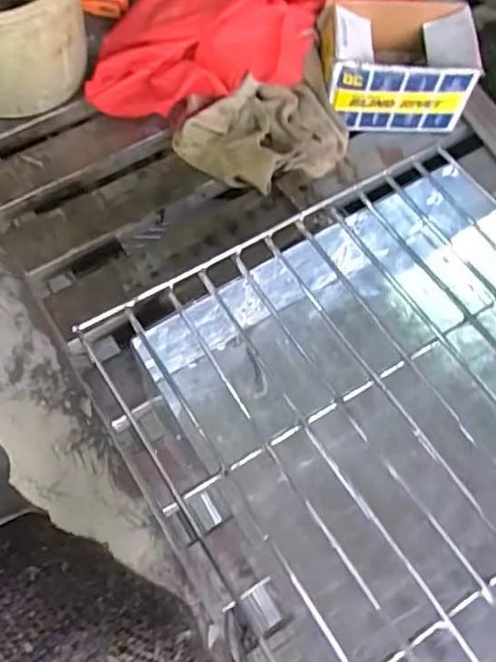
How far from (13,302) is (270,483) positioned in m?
1.268

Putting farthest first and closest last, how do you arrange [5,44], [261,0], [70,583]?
[261,0]
[5,44]
[70,583]

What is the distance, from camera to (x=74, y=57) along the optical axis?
1.747ft

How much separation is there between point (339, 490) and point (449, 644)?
9.1 centimetres

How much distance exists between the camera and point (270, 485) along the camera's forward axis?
0.325 m

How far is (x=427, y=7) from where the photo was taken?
20.83 inches

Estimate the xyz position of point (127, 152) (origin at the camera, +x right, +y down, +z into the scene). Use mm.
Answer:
(-114, -168, 546)

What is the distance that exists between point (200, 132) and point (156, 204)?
0.085 m

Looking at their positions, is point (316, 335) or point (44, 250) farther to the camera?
point (44, 250)

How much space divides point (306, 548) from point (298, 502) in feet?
0.079

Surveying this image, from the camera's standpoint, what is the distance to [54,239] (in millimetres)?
504

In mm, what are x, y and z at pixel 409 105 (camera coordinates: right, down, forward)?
(147, -206, 533)

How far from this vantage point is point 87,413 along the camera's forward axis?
51.83 inches

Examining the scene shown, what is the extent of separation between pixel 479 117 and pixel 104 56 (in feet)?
1.182

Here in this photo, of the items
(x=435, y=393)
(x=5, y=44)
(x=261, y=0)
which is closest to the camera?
(x=435, y=393)

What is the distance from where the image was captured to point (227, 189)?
55.1 centimetres

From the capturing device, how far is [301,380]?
35.0 centimetres

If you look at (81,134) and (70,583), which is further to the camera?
(81,134)

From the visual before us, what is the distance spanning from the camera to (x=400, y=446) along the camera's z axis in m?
0.339

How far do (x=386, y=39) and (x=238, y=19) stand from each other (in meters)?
0.142

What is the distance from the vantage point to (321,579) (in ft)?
1.013

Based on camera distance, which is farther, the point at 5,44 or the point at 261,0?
the point at 261,0

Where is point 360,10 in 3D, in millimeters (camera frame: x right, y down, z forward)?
(102, -292, 533)
